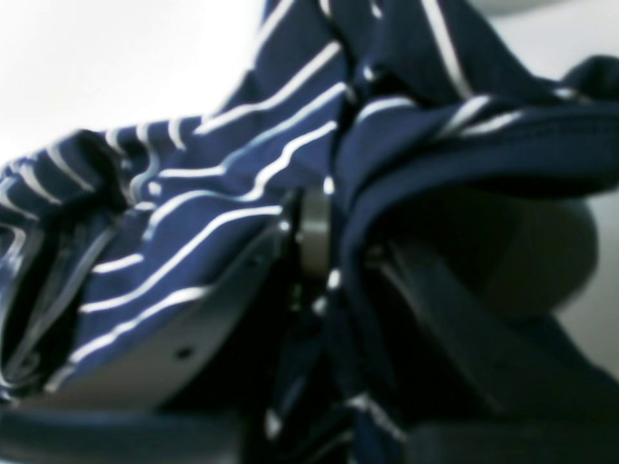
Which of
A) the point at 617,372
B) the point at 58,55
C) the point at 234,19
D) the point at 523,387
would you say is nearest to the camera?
the point at 523,387

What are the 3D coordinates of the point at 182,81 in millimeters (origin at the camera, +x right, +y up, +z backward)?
(-94, 113, -272)

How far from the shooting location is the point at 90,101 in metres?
0.319

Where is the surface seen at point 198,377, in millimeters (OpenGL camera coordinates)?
(-17, -22, -55)

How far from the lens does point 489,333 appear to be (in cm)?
5.9

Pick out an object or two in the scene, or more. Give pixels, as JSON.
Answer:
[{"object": "t-shirt", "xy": [194, 212]}]

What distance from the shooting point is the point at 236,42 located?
256 mm

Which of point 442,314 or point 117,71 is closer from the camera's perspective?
point 442,314

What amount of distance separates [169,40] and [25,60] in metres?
0.213

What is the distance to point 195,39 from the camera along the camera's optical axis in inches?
10.85

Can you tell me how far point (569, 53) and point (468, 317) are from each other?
0.555 feet

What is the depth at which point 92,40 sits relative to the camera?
0.339m

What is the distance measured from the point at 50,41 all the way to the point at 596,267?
0.492 m

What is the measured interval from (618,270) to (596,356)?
0.119ft

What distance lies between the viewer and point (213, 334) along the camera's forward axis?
0.063 metres

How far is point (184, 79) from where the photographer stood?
0.272 meters

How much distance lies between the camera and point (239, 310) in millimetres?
69

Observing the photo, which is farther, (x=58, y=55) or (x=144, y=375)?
(x=58, y=55)
